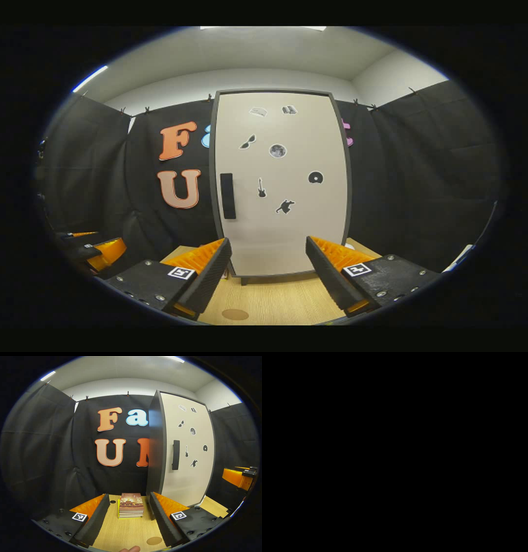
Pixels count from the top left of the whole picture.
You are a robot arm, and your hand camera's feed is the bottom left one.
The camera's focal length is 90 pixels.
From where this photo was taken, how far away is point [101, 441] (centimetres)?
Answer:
87.0
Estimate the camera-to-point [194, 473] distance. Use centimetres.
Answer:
37.6
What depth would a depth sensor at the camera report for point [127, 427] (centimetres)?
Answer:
88.1
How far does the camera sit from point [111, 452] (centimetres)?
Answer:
87.8
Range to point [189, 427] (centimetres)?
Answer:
35.3
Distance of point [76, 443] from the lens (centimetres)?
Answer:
80.5
